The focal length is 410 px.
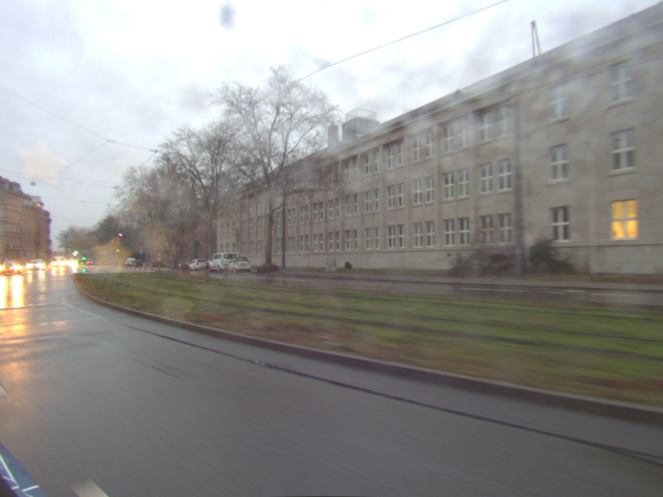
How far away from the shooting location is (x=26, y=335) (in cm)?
815

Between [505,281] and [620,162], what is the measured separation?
39.0 feet

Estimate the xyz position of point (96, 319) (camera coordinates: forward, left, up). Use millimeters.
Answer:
(9797, 5619, -1663)

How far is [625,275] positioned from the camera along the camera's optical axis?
19.7 metres

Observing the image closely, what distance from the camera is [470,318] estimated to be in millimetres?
8638

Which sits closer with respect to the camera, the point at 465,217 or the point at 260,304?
the point at 260,304

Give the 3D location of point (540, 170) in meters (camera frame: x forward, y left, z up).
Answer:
(25.06, -12.56, 4.56)

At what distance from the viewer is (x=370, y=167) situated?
39179 millimetres

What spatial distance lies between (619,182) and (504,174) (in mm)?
7103

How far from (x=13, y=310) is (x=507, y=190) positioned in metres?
26.4

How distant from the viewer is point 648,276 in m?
18.8

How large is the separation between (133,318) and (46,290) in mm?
13523

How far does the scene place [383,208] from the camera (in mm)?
37407

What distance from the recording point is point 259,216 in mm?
61738

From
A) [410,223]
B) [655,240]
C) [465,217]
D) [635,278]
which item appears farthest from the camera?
[410,223]

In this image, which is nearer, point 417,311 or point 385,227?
point 417,311

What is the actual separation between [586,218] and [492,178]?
6748mm

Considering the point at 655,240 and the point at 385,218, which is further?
the point at 385,218

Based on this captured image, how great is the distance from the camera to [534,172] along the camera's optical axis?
25350mm

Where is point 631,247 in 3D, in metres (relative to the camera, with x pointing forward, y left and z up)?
(20.98, -15.05, 0.08)

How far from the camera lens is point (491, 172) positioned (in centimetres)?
3046

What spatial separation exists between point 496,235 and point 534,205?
10.8ft

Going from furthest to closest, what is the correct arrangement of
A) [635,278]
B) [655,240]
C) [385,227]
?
[385,227] > [655,240] > [635,278]
